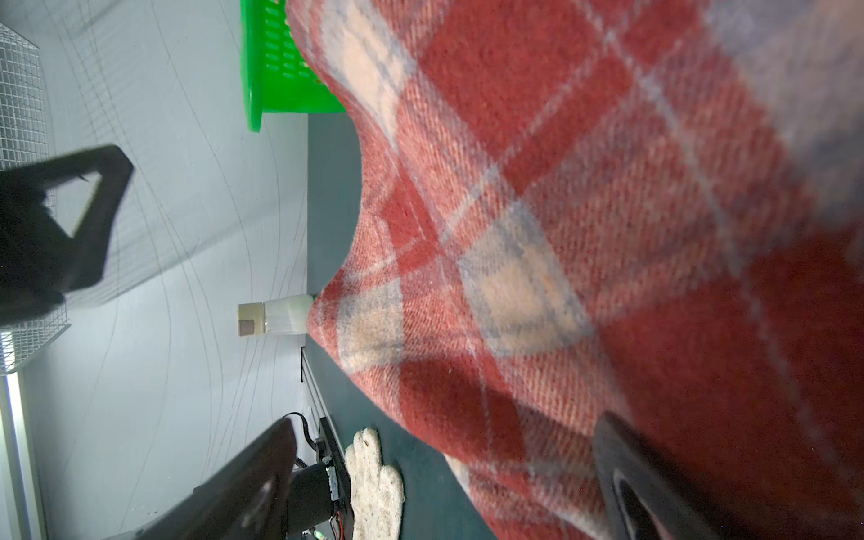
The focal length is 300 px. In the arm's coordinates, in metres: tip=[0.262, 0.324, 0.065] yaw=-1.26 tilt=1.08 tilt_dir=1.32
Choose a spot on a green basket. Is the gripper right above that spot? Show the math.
Green basket: at (283, 87)
Where the gripper would land: (511, 409)
Error right in the picture: about -0.209 m
Error up in the picture: about 0.195 m
Picture right, in the arm's axes = (cos(yaw), sin(yaw)) = (cos(-1.26), sin(-1.26)) = (0.306, -0.952)
Picture up, in the arm's axes = (-sin(yaw), cos(yaw)) = (0.952, 0.306)
Move = error right * picture right + error up * picture up = -0.209 * (0.306, -0.952) + 0.195 * (0.952, 0.306) = (0.122, 0.259) m
Goal = tip + move = (0.262, 0.324) + (0.122, 0.259) = (0.384, 0.583) m
Length of the move = sqrt(0.122^2 + 0.259^2) = 0.286 m
Lined up (within 0.02 m)? 0.286 >= 0.02, so no
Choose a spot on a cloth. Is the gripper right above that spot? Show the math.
Cloth: at (607, 250)
Where the gripper would land: (511, 409)
Error right in the picture: about 0.037 m
Error up in the picture: about 0.052 m
Picture right, in the arm's axes = (cos(yaw), sin(yaw)) = (cos(-1.26), sin(-1.26)) = (0.306, -0.952)
Picture up, in the arm's axes = (-sin(yaw), cos(yaw)) = (0.952, 0.306)
Move = error right * picture right + error up * picture up = 0.037 * (0.306, -0.952) + 0.052 * (0.952, 0.306) = (0.061, -0.019) m
Goal = tip + move = (0.262, 0.324) + (0.061, -0.019) = (0.323, 0.305) m
Length of the move = sqrt(0.061^2 + (-0.019)^2) = 0.064 m
Lined up (within 0.02 m)? 0.064 >= 0.02, so no
